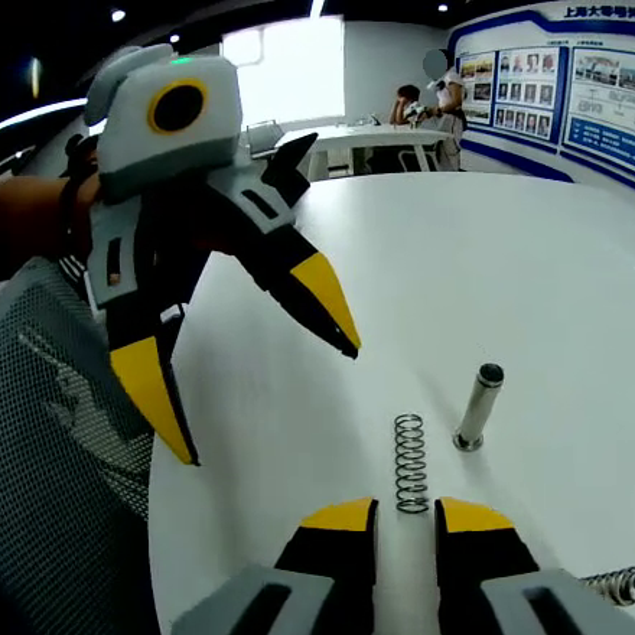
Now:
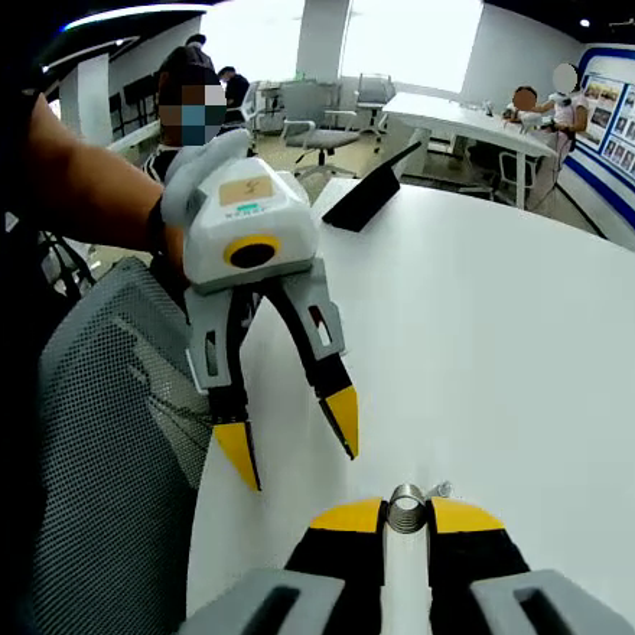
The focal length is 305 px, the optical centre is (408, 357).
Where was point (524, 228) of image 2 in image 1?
[447, 185]
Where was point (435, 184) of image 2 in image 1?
hidden
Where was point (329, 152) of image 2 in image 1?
hidden
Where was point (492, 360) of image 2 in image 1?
[469, 275]
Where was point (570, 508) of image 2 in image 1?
out of view
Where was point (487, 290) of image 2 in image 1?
[432, 227]
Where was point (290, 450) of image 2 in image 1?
[258, 441]
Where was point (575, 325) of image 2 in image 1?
[535, 234]
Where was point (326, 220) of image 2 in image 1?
hidden
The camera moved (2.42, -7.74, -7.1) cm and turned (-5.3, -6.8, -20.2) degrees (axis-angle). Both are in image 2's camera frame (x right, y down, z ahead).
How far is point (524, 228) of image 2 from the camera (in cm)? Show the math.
In image 1: (447, 185)
Lens distortion: too large to triangulate
Depth by eye ≈ 57.4 cm
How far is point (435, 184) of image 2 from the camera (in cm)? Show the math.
In image 1: hidden, so can't triangulate
Depth by eye ≈ 245.8 cm
